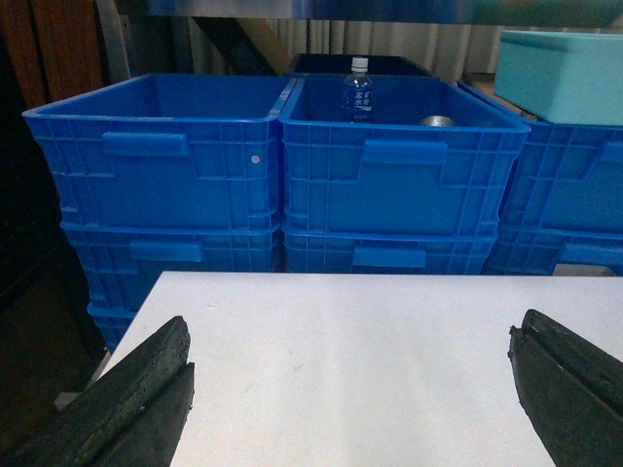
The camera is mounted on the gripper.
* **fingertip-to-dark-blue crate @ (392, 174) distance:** 43.8cm.
